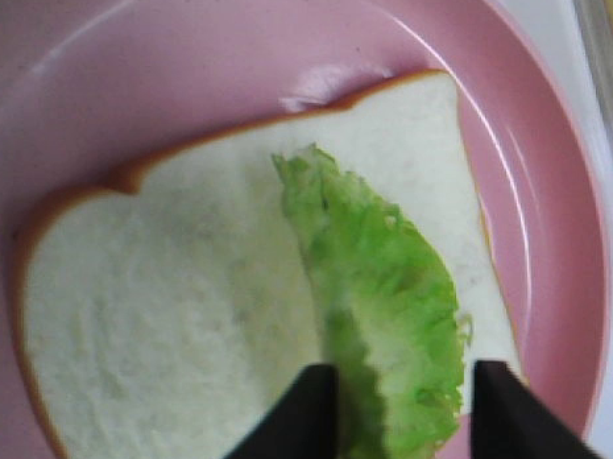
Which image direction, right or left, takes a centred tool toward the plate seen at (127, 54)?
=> left
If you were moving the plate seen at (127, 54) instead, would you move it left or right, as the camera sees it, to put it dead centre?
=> right
